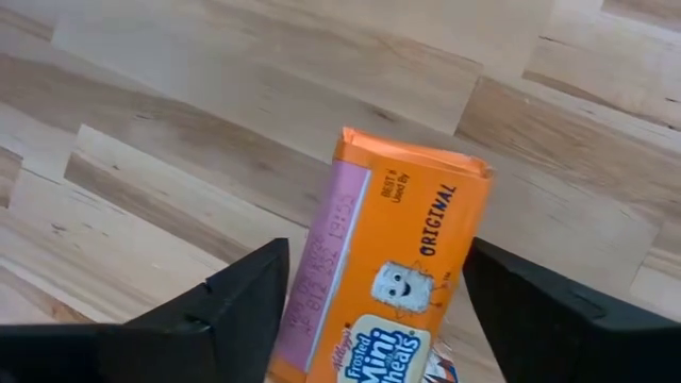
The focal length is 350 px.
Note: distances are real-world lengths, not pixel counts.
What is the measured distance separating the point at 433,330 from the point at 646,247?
0.551 feet

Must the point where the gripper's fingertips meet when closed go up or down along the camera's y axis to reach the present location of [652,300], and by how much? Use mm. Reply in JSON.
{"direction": "down", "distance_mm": 39}

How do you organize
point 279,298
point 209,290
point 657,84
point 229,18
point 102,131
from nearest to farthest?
point 209,290 < point 279,298 < point 657,84 < point 229,18 < point 102,131

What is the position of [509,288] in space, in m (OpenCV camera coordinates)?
(0.038, 0.022, 0.080)

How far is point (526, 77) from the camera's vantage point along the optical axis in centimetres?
19.3

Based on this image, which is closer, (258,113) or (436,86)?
(436,86)

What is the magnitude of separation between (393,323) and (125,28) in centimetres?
27.6

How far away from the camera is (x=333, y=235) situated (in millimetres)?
88

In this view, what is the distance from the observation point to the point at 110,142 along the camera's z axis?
248 millimetres

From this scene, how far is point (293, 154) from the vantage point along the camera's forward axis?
0.726 feet

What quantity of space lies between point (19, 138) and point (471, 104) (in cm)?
33.3

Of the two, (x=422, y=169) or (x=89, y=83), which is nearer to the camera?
(x=422, y=169)

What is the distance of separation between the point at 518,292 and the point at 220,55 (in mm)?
227

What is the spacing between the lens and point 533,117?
0.632 feet

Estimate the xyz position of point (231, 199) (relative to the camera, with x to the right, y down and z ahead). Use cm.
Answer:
(-7.8, 0.4, 23.1)

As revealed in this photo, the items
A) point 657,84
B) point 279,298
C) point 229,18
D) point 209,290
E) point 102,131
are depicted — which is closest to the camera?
point 209,290

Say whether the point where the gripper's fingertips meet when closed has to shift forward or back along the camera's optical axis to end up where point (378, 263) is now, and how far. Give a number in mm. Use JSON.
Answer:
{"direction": "back", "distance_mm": 24}

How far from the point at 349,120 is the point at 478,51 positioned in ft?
0.276

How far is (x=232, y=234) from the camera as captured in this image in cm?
23.1

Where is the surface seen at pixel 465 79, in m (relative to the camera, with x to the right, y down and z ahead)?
(0.069, -0.066, 0.199)

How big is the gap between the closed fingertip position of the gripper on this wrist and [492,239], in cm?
11.6

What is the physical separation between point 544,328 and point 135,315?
27.2cm

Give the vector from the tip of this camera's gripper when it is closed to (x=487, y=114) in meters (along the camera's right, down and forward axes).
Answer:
(0.070, -0.064, 0.088)

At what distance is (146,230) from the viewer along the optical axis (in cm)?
24.4

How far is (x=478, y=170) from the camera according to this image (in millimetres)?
91

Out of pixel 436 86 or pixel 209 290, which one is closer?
pixel 209 290

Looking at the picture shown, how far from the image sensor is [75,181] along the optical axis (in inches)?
10.05
